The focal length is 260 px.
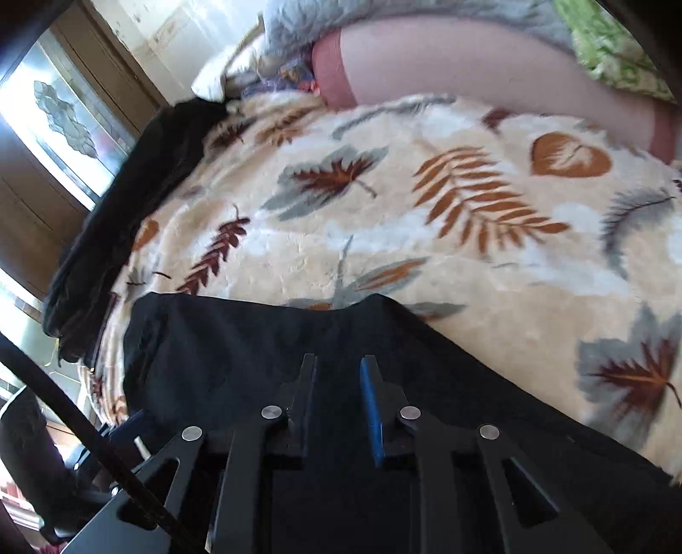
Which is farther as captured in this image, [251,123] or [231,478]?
[251,123]

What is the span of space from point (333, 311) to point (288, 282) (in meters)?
0.07

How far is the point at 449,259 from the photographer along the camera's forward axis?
0.631 ft

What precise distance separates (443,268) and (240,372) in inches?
6.94

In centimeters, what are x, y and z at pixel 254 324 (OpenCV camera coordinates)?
(-6.6, 2.5, 20.4)

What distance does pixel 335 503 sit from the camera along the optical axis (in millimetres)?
122

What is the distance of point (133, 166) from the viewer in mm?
371

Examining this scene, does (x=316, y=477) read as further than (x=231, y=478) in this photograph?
Yes

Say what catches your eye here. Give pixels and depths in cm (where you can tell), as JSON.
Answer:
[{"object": "pants", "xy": [256, 354], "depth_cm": 18.9}, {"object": "window", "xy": [64, 115]}]

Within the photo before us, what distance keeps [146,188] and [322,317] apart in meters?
0.52

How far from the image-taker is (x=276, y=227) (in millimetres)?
278

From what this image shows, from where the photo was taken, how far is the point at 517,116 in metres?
0.26

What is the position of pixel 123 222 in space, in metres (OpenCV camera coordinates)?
(-0.453, -0.151, 0.405)

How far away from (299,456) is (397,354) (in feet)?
0.32

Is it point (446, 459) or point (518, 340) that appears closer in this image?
point (446, 459)

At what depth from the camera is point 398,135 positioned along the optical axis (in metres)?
0.29

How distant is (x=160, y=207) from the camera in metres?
0.42

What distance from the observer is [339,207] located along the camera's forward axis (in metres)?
0.26
